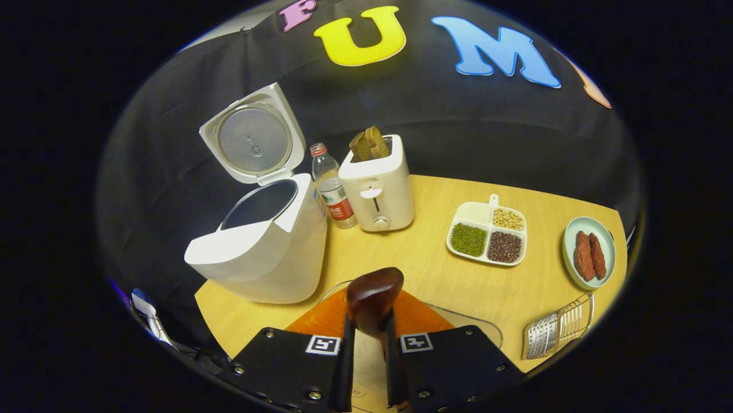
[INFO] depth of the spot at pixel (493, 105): 13.0 in
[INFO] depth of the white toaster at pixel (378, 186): 12.1 in
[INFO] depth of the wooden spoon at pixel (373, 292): 3.1 in
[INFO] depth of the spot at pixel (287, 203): 11.3 in
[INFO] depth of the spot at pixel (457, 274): 10.4 in
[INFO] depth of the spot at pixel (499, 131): 14.6 in
